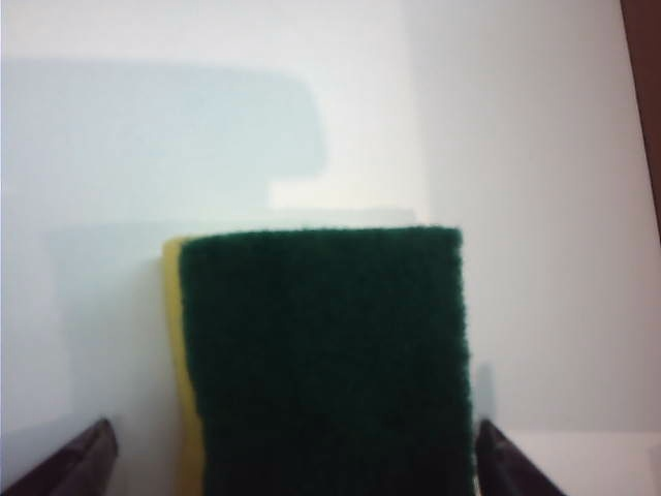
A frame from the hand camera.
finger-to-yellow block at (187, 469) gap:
37 mm.
